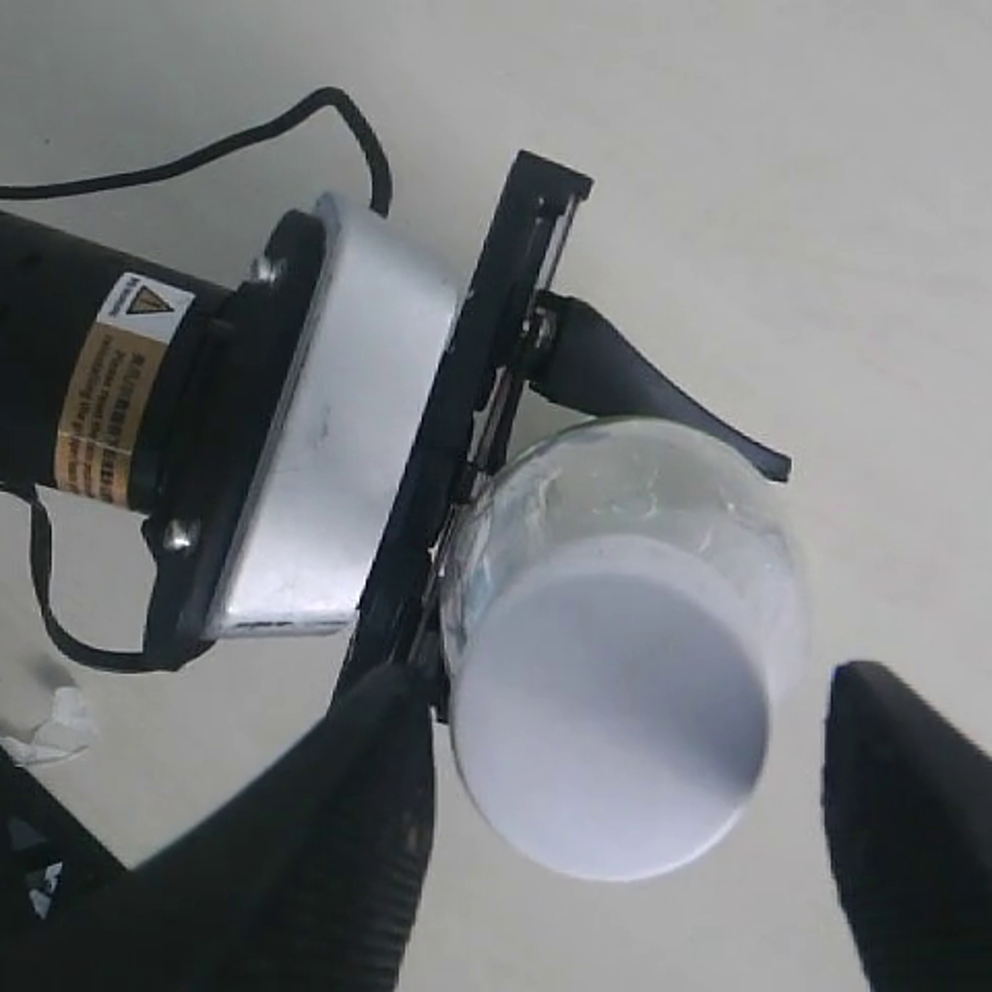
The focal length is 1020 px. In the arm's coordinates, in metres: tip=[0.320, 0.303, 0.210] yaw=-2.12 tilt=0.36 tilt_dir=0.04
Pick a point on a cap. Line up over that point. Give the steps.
Cap: at (614, 714)
Going straight down, the gripper lands at: (638, 737)
Error right in the image: about -0.003 m
Error up in the image: about 0.003 m
Image right, in the arm's axes = (cos(yaw), sin(yaw)) = (cos(-2.12), sin(-2.12)) = (-0.522, -0.853)
Image up, in the arm's axes = (-sin(yaw), cos(yaw)) = (0.853, -0.522)
Move = error right * image right + error up * image up = -0.003 * (-0.522, -0.853) + 0.003 * (0.853, -0.522) = (0.004, 0.001) m
Goal = tip + move = (0.320, 0.303) + (0.004, 0.001) = (0.324, 0.304) m
Distance to move = sqrt(0.004^2 + 0.001^2) = 0.004 m
Lined up to begin with (within 0.02 m)? 0.004 < 0.02, so yes
